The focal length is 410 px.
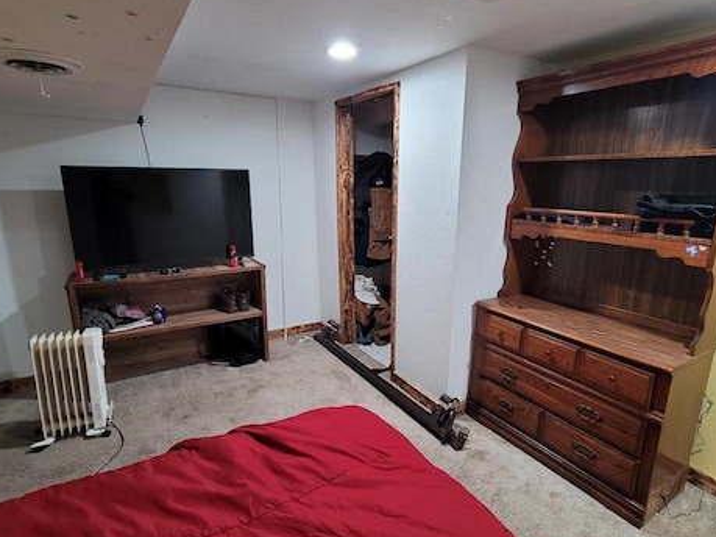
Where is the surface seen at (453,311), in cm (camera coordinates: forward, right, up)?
(250, 59, -27)

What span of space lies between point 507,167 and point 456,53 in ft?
2.33

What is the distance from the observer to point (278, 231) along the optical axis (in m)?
3.84

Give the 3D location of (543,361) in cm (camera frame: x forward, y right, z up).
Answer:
(217, 100, -50)

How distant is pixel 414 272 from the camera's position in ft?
9.18

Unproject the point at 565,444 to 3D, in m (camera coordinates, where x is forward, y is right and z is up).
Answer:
(2.09, 1.09, -0.92)

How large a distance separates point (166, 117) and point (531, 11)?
2.67 metres

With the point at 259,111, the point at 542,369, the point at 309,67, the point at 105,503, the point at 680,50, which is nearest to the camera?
the point at 105,503

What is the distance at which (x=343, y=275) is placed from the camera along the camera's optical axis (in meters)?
3.76

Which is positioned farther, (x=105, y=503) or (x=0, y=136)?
(x=0, y=136)

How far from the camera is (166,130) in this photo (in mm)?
3283

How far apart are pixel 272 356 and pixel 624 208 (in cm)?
282

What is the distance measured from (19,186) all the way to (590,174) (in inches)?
146

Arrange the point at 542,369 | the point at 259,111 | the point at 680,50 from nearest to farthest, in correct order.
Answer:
1. the point at 680,50
2. the point at 542,369
3. the point at 259,111

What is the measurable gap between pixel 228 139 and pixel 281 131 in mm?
463

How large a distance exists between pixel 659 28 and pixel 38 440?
3895mm

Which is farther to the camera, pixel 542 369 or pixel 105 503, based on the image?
pixel 542 369

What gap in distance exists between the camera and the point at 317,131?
3767 mm

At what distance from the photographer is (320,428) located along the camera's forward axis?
1.47m

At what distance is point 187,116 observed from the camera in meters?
3.33

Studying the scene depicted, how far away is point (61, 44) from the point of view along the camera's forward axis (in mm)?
1375

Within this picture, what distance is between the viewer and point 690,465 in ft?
6.83
